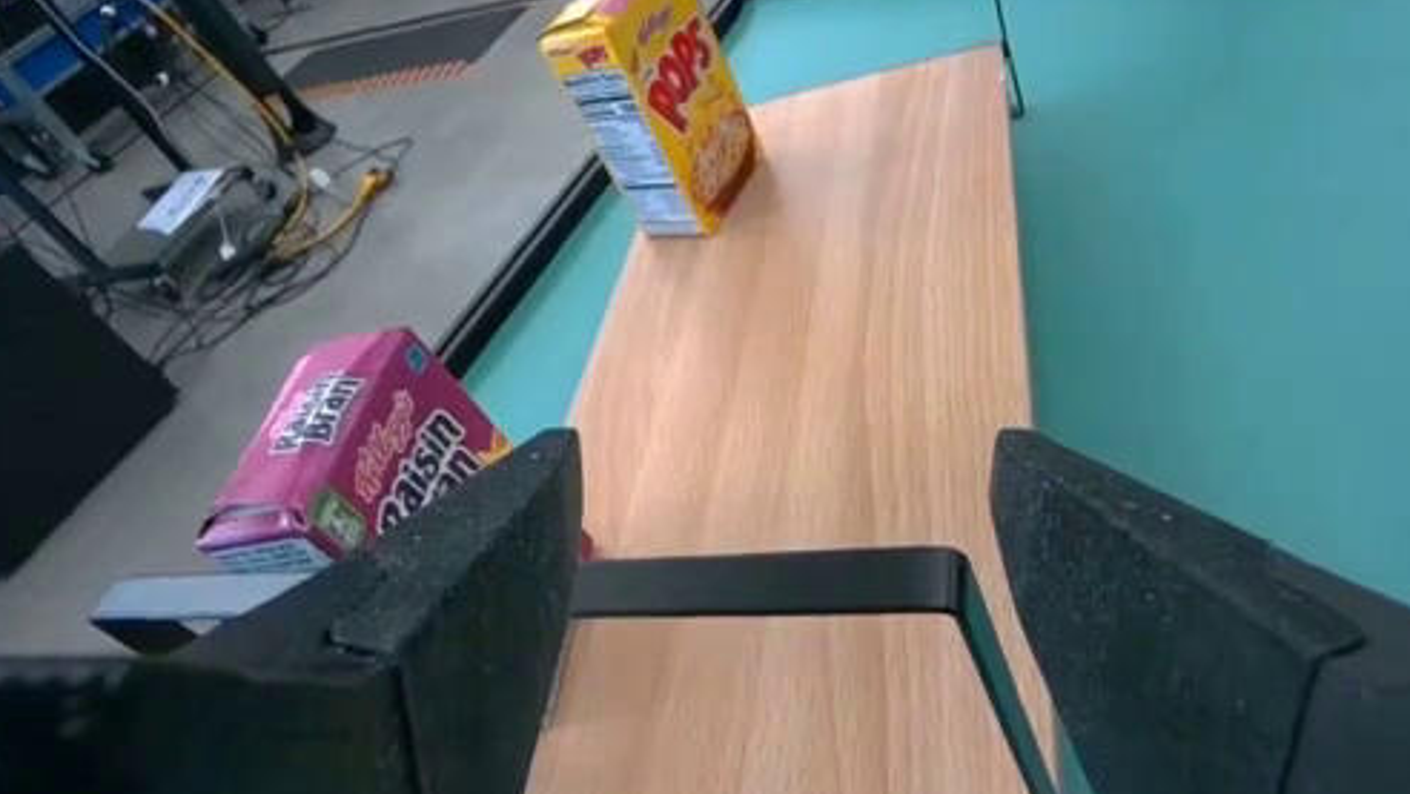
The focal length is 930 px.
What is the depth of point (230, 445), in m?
2.260
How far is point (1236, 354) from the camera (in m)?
0.349
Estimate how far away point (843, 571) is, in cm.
14.6
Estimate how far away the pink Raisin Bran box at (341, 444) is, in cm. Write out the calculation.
Actual span ≈ 8.2 cm
Opposite edges: (196, 538), (452, 374)
Span in the image = √((452 - 196)² + (538 - 374)²) = 304 px
Depth = focal length × actual span / span in the image = 930 × 8.2 / 304 = 25.1 cm
